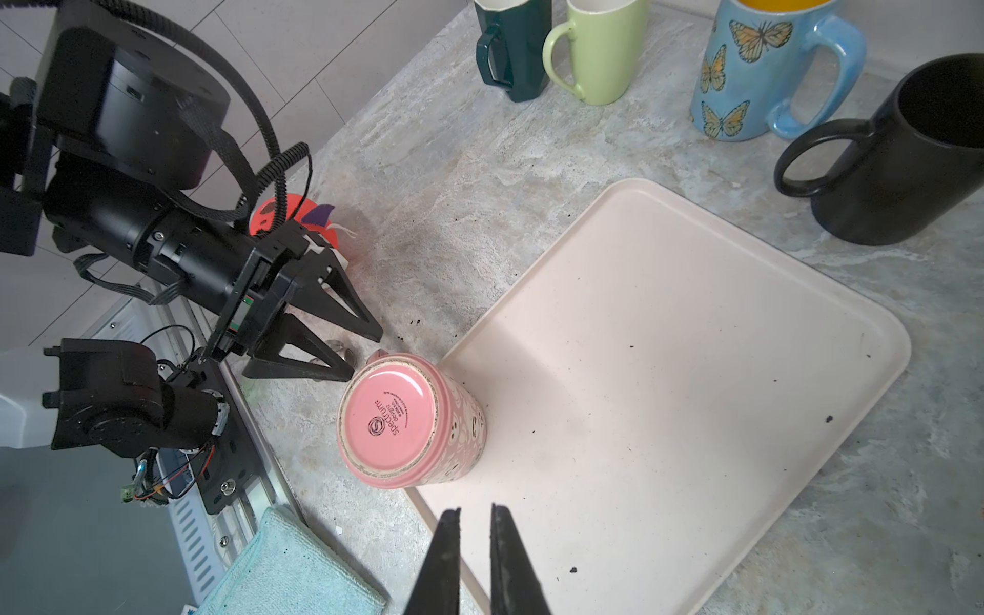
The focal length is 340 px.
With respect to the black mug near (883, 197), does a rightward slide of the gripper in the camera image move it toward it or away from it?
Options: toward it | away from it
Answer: toward it
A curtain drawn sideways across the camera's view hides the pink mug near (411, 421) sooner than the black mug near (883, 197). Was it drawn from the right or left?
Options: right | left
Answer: left
